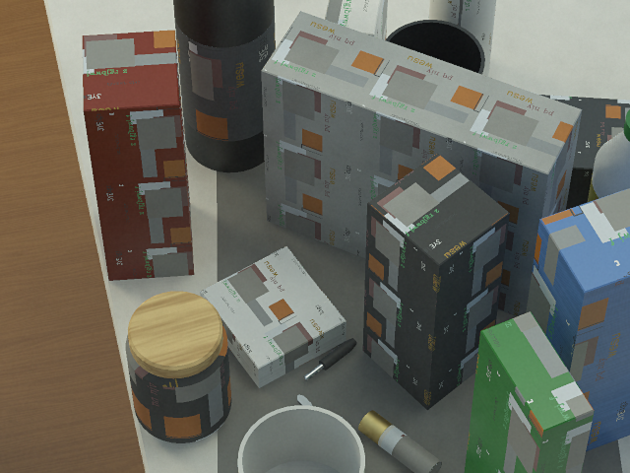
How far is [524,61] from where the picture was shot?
1665 millimetres

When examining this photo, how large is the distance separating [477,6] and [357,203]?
19.3cm

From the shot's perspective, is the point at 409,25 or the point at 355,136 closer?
the point at 355,136

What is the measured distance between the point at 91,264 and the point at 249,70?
85.9cm

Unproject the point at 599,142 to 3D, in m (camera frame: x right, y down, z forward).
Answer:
(0.219, -0.072, 1.520)

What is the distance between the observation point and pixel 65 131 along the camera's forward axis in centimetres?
243.8

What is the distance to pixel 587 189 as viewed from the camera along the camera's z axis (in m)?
1.525

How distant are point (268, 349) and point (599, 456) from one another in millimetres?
255

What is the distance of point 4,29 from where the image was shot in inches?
100.00

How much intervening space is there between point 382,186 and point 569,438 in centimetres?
29.0

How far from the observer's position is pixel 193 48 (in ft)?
4.874

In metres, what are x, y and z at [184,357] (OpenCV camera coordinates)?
(-0.090, 0.084, 1.367)

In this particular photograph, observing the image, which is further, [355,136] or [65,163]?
[65,163]

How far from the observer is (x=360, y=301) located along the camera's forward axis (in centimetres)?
151.9

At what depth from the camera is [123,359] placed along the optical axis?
1.489 meters

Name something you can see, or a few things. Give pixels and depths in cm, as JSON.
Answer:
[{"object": "jar", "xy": [178, 367], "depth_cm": 136.3}, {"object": "box", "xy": [276, 316], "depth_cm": 147.6}]

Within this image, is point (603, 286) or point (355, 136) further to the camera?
point (355, 136)

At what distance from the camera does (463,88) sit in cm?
140.9
